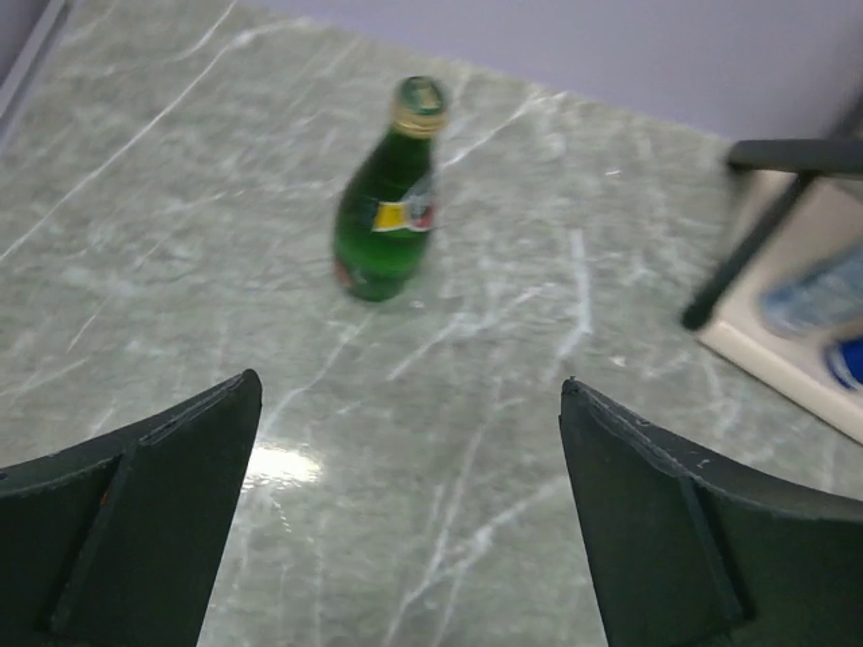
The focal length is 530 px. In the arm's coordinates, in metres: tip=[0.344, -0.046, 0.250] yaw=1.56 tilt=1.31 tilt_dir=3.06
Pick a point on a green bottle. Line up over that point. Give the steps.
Green bottle: pixel (384, 219)
Going straight down, the gripper lands at: (335, 490)
Offset right in the image ≈ 0.006 m
Offset up in the image ≈ 0.141 m
Image right, in the arm's axes = (cos(yaw), sin(yaw)) = (cos(1.56), sin(1.56)) = (0.011, 1.000)
Image up, in the arm's axes = (-sin(yaw), cos(yaw)) = (-1.000, 0.011)
Move = offset right × image right + offset up × image up = 0.006 × (0.011, 1.000) + 0.141 × (-1.000, 0.011) = (-0.141, 0.008) m
New position = tip + move = (0.344, -0.046) + (-0.141, 0.008) = (0.203, -0.038) m
Distance to move = √((-0.141)² + 0.008²) = 0.141 m
Lined up before moving (within 0.02 m)? 0.141 ≥ 0.02, so no
